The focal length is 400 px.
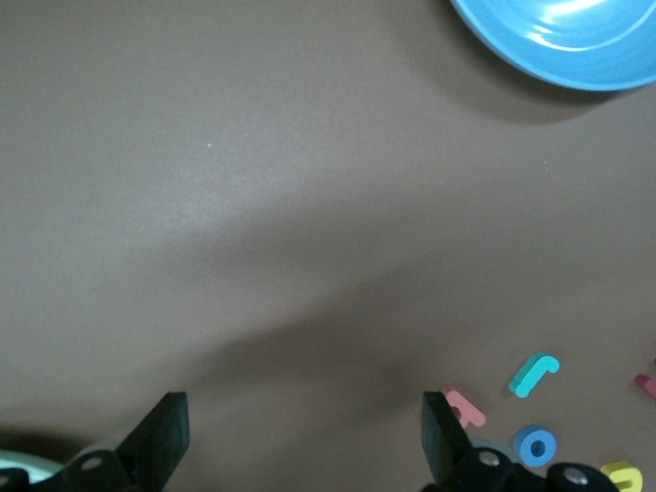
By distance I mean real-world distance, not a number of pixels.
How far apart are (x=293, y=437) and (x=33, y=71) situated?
24.2 cm

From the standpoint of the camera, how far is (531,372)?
247 mm

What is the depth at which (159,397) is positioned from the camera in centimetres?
22.3

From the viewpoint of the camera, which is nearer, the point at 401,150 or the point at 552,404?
the point at 401,150

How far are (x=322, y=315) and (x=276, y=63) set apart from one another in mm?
142

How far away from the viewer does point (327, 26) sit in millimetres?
216

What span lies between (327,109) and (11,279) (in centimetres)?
19.1

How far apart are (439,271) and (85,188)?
0.662 ft

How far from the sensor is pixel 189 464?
22.9 cm

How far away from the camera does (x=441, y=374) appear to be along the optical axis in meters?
0.24

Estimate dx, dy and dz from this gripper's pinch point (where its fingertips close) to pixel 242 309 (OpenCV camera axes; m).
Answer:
(-0.040, -0.029, 0.061)

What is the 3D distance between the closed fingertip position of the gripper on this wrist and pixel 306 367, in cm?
7.0

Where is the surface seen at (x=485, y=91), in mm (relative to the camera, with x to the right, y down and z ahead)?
(90, -93, 231)

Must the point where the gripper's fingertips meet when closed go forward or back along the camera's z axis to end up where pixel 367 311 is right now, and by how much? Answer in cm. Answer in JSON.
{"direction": "forward", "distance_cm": 7.1}

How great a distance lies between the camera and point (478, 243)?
240mm

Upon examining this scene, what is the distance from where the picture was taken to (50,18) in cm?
19.7

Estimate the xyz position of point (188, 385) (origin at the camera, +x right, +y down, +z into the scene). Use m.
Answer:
(-0.081, 0.077, 0.225)

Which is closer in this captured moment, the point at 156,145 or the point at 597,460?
the point at 156,145

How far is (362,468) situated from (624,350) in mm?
190

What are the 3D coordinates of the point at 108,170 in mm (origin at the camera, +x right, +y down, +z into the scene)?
(-118, -42, 208)

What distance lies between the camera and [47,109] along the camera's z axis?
0.660 feet

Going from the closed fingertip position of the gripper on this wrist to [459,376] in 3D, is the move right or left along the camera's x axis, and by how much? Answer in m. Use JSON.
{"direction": "right", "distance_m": 0.091}

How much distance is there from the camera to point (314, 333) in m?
0.23

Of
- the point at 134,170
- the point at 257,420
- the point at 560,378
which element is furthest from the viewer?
the point at 560,378

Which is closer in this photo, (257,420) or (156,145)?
(156,145)

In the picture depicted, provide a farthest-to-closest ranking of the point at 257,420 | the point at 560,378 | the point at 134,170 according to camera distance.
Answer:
the point at 560,378, the point at 257,420, the point at 134,170

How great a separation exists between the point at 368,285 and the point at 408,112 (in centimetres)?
10.2
